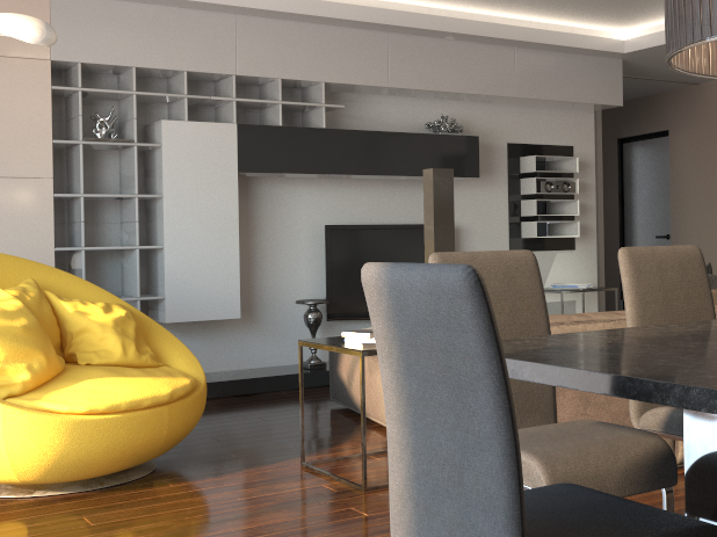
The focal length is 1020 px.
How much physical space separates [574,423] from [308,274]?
4.91 m

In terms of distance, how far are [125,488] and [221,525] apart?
0.79 metres

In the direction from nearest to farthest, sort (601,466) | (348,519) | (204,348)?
(601,466), (348,519), (204,348)

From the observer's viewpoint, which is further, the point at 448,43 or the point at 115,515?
the point at 448,43

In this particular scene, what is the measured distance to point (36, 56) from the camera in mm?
6311

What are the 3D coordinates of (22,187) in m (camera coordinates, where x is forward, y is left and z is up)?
(6.30, 1.93, 0.48)

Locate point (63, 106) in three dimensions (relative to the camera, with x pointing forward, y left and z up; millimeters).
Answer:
(6740, 1831, 1026)

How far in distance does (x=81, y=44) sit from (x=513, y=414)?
5.45 metres

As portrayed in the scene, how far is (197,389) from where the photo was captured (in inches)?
192

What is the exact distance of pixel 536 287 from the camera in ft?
9.63

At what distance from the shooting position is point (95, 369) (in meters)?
4.64

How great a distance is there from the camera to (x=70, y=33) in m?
6.39

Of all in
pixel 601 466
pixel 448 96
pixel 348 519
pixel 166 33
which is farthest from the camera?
pixel 448 96

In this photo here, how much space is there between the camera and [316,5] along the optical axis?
6.88 metres

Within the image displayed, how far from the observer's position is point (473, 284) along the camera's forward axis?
154 centimetres

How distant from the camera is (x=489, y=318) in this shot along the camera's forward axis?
5.08 ft

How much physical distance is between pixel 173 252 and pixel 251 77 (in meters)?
1.28

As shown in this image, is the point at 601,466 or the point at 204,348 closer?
the point at 601,466

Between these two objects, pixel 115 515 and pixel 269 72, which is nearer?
pixel 115 515

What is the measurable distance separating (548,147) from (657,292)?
5540 millimetres

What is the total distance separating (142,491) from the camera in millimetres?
4341

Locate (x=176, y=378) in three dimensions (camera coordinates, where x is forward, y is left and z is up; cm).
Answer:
(479, 80, -49)

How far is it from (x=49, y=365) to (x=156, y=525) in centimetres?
97
